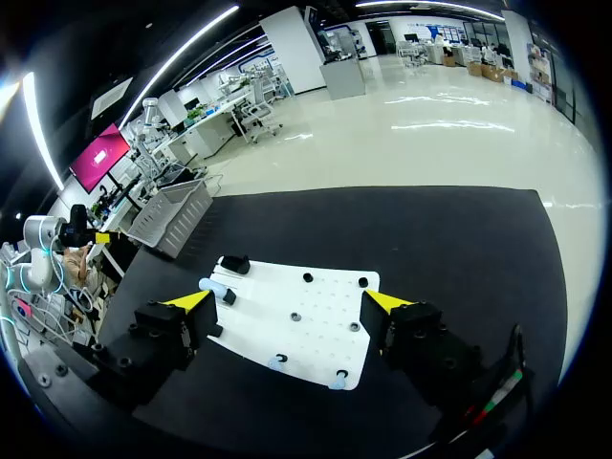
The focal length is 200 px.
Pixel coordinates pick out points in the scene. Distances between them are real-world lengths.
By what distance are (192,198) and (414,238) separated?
522mm

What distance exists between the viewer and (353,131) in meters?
2.19

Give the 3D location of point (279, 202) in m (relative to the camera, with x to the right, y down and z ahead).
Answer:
(-0.033, -0.047, 0.442)

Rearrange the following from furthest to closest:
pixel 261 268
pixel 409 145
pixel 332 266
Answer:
1. pixel 409 145
2. pixel 261 268
3. pixel 332 266

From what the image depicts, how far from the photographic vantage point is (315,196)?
0.41 metres

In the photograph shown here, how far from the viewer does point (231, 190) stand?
227.4 centimetres

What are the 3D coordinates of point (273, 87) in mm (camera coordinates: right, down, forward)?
(-543, -3417, 4231)

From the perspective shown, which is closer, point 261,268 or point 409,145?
point 261,268

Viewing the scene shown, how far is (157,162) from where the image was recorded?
2334 millimetres

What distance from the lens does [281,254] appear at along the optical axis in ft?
1.12

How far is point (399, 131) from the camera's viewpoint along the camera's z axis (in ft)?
5.96

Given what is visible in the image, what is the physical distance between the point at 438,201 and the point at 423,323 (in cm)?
30.7

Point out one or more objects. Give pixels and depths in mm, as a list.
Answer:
- board (316, 306): 256 mm

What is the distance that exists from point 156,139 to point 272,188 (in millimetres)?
2306

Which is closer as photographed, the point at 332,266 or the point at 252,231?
the point at 332,266

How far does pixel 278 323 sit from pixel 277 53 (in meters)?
5.43

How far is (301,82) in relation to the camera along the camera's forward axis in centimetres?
415.6

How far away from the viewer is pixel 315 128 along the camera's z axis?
2.63 meters
